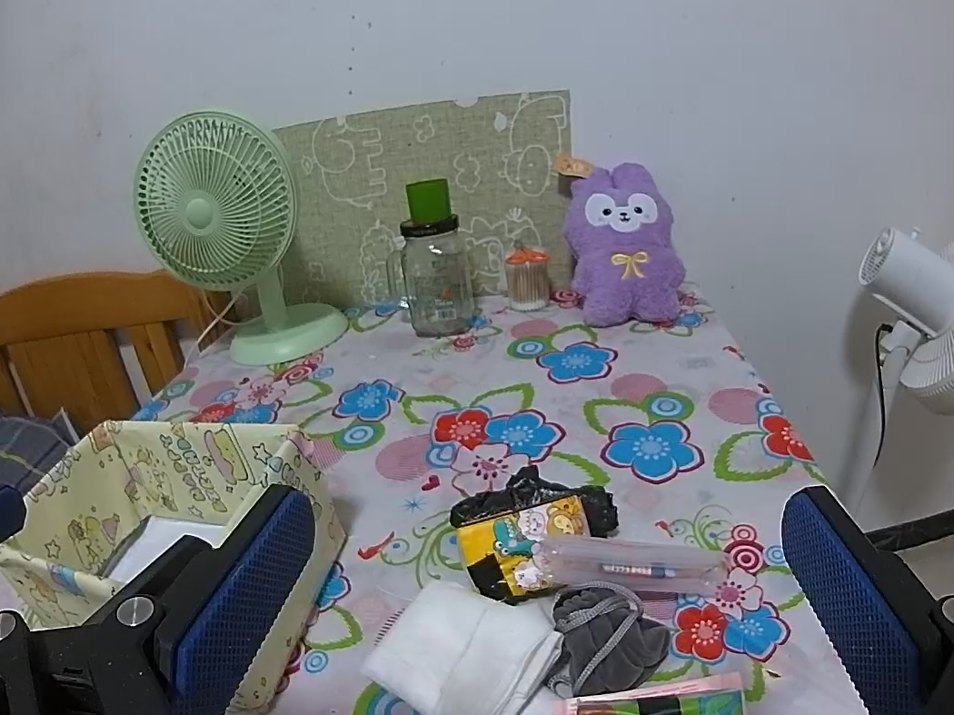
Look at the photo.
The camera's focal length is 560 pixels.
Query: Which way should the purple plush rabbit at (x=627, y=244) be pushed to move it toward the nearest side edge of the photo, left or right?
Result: right
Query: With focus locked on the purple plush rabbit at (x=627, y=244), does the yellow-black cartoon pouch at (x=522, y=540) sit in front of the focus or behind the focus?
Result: in front of the focus
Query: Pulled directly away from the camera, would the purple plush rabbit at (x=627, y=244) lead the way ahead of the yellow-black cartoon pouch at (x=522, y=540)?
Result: yes
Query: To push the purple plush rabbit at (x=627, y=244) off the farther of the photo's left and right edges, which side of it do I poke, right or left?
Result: right
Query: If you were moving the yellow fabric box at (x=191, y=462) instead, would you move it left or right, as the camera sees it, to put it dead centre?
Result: right
